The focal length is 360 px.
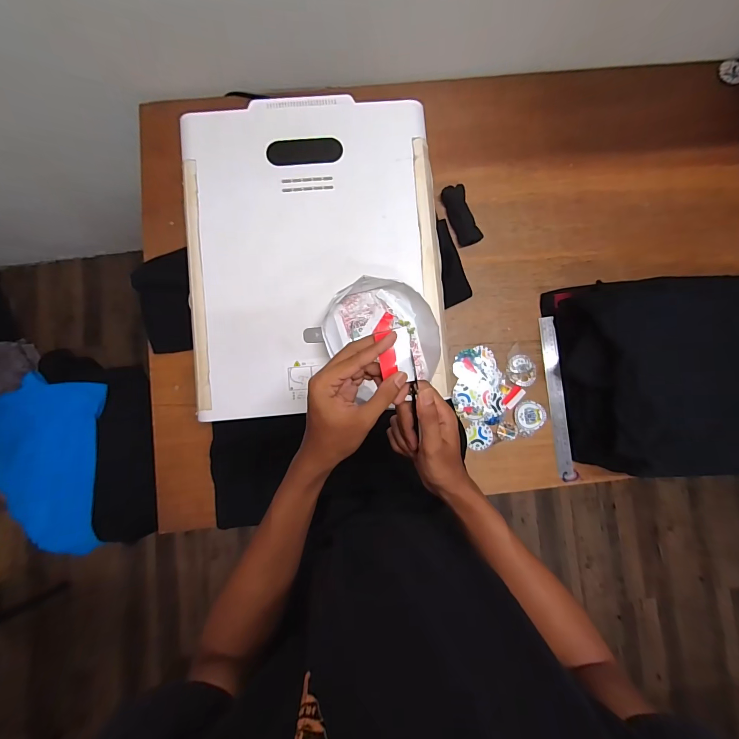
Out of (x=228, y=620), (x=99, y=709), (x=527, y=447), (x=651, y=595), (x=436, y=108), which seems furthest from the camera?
(x=651, y=595)

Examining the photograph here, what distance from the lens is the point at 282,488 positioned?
0.376 metres

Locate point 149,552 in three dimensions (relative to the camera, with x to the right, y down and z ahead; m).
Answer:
(-0.874, 0.728, 1.441)

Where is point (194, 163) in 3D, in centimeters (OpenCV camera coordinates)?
(-28.3, -33.4, 57.8)

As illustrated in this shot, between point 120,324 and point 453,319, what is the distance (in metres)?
1.501

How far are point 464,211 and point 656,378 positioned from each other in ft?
1.535

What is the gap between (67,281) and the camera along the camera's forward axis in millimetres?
1559

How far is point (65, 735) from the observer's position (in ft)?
4.340

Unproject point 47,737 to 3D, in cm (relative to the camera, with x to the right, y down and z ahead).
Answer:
(-115.6, 132.3, 131.3)

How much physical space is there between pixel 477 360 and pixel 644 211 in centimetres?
48.2

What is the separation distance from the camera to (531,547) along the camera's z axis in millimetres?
1484

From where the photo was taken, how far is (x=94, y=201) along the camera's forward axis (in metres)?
1.495

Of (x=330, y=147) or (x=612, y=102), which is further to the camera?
(x=612, y=102)

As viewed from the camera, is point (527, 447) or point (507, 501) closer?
point (527, 447)

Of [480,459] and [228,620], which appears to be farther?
[480,459]

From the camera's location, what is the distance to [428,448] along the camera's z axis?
37.6 cm

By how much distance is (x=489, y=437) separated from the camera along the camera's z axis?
0.727 m

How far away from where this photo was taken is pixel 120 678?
1404mm

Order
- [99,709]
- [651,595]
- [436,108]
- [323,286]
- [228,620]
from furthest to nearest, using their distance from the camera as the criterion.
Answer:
[651,595]
[99,709]
[436,108]
[323,286]
[228,620]

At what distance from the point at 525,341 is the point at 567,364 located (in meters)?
0.094

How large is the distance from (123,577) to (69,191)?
1.549 meters

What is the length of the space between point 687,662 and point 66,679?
2471 millimetres

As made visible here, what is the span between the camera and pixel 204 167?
0.576m
